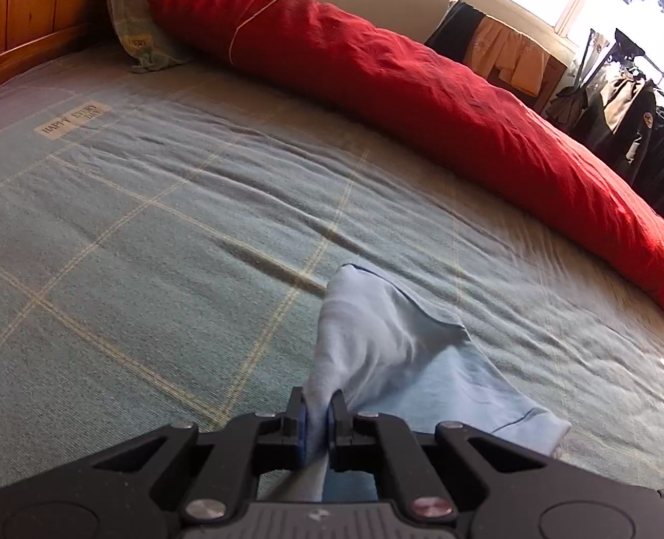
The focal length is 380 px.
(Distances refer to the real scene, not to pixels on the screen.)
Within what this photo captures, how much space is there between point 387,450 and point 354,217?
383 millimetres

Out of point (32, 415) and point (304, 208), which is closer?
point (32, 415)

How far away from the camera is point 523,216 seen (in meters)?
0.677

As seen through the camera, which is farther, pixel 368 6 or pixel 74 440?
pixel 368 6

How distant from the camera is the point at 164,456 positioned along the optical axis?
7.0 cm

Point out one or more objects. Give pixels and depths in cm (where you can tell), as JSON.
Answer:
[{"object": "green checked bedspread", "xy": [117, 247], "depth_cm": 28.6}, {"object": "light-blue shirt", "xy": [400, 349]}]

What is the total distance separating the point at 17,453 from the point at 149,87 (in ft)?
1.942

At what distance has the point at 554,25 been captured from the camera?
1.690 metres

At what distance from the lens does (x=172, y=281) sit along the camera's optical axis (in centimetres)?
28.4

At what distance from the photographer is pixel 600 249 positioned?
2.210 ft

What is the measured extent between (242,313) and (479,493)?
247mm

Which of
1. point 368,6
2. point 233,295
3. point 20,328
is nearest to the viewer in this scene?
point 20,328

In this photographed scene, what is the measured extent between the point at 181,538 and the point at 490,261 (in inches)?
20.51

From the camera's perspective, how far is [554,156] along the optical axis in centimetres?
68.1

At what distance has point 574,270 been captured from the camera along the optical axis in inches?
24.11

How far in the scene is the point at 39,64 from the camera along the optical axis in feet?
1.694

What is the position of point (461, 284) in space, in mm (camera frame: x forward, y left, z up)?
(434, -153, -16)

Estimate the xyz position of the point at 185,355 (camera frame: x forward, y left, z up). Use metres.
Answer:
(0.242, 0.100, -0.058)
